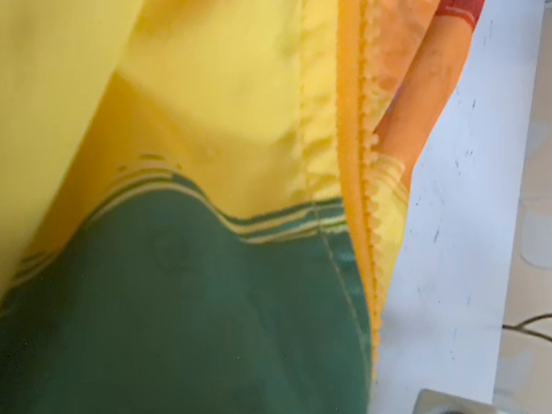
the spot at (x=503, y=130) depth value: 0.499 metres.
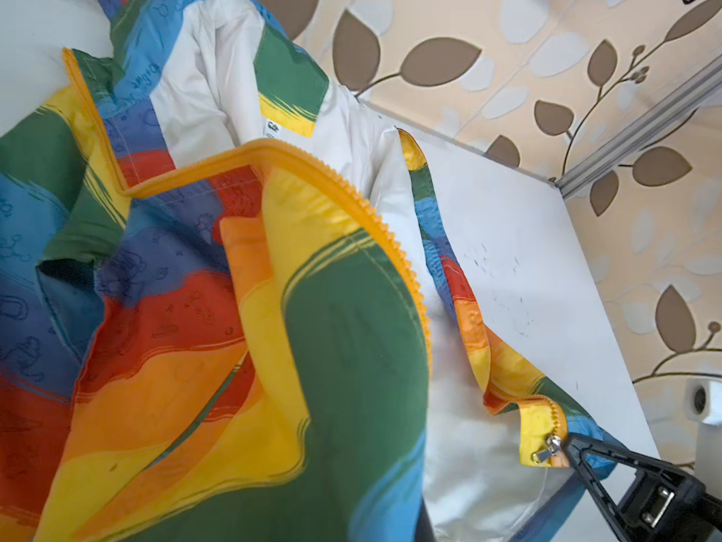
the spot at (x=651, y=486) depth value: 0.260 metres.
